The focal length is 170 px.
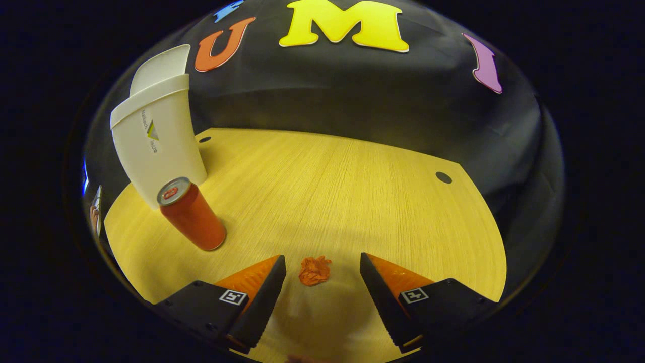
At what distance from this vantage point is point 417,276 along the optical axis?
88mm

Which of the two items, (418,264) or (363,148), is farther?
(363,148)

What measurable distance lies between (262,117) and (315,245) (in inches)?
20.35

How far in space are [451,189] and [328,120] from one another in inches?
16.78

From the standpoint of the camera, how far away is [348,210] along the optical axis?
0.267 meters

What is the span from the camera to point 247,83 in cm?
38.8

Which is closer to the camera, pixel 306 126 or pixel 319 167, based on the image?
pixel 319 167

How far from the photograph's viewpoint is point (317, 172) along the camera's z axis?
349mm

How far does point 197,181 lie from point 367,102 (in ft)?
1.619

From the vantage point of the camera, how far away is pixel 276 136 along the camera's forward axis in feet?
1.642

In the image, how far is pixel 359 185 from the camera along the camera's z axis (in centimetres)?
31.8

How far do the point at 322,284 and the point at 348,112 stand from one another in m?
0.473

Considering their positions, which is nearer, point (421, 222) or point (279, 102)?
point (421, 222)

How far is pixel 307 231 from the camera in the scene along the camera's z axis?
0.231 meters

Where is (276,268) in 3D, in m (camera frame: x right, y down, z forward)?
(-0.040, 0.079, 0.117)

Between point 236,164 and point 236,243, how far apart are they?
0.248 m

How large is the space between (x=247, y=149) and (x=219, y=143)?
15.2 centimetres

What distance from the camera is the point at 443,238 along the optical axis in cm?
21.2

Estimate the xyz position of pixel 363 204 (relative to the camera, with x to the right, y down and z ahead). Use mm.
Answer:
(70, 35, 279)

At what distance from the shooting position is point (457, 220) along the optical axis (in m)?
0.241

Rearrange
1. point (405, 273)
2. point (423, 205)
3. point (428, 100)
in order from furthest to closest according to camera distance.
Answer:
point (428, 100), point (423, 205), point (405, 273)

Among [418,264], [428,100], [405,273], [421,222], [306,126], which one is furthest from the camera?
[306,126]

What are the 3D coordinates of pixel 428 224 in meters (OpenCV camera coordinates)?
(0.189, 0.076, 0.240)
